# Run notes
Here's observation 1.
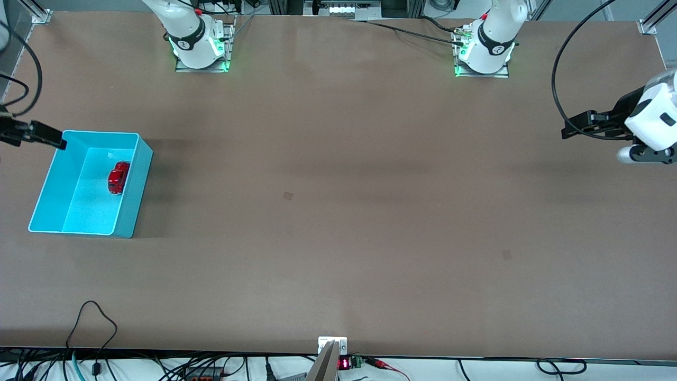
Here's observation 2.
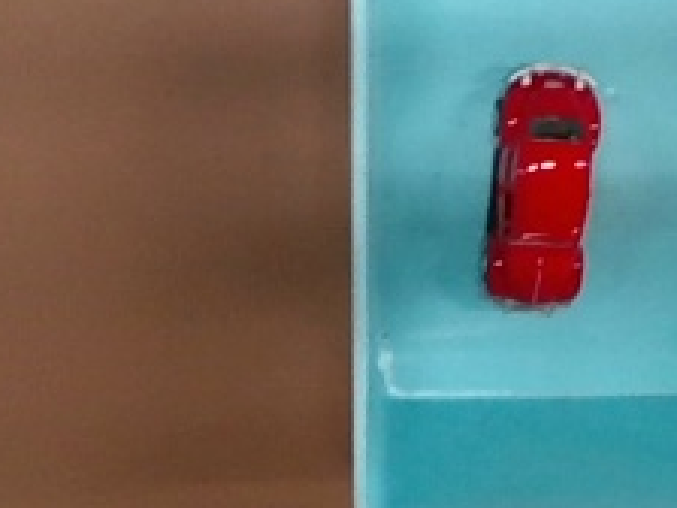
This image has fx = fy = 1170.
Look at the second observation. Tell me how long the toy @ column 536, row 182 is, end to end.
Roughly 10.5 cm.
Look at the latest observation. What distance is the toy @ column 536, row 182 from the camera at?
Roughly 49.8 cm.
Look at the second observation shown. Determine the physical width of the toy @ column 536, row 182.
Roughly 4.2 cm.
